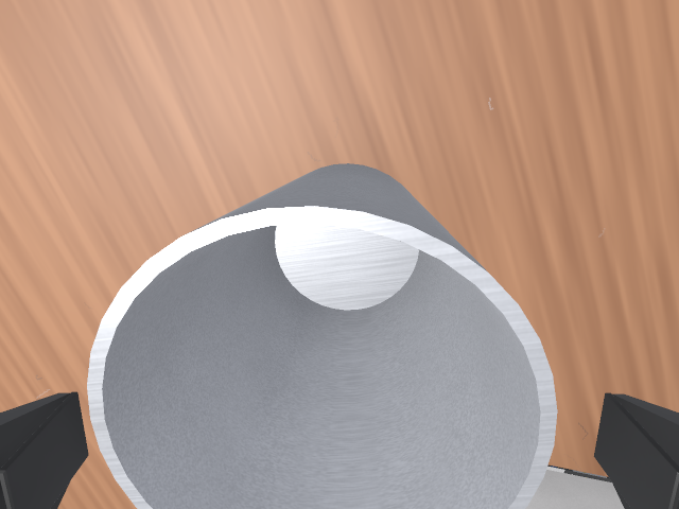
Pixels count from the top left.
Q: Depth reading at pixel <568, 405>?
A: Around 22.1 cm.
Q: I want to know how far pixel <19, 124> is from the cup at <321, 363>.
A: About 14.9 cm, straight-line.
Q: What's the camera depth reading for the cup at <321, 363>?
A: I'd say 17.7 cm.
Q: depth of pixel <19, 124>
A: Approximately 19.3 cm.
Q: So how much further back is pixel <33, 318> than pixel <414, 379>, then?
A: My estimate is 6.8 cm.
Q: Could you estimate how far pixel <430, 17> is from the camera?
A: It's roughly 17.0 cm from the lens.
